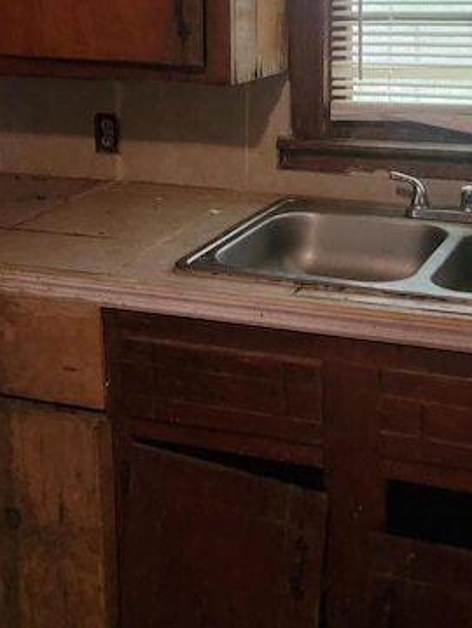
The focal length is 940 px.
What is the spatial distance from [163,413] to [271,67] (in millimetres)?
772

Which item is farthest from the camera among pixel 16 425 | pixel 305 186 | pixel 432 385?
pixel 305 186

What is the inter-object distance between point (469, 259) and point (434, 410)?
430mm

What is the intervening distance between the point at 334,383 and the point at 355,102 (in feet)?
2.51

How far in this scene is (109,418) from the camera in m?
1.72

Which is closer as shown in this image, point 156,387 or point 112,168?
point 156,387

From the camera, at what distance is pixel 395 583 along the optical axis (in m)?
1.55

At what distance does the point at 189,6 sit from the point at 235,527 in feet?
3.09

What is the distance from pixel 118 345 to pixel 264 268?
0.40 meters

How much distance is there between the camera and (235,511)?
5.41 ft

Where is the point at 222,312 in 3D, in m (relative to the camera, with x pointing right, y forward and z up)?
(-0.02, 1.56, 0.01)

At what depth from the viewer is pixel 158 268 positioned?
5.45ft

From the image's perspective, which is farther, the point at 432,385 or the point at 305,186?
the point at 305,186

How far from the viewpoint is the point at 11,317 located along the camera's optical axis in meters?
1.72

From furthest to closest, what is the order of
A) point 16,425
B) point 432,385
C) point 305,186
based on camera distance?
1. point 305,186
2. point 16,425
3. point 432,385

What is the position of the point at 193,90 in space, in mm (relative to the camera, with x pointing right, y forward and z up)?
(-100, 2131, 518)

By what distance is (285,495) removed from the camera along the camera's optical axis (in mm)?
1608

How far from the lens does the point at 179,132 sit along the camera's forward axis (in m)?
2.17

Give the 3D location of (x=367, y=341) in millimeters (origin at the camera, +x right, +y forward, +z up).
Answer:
(206, 1488, -40)

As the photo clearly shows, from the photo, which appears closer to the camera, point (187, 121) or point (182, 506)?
point (182, 506)

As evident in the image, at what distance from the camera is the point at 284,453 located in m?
1.62

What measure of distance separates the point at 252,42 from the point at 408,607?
106 cm

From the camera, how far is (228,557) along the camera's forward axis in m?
1.67
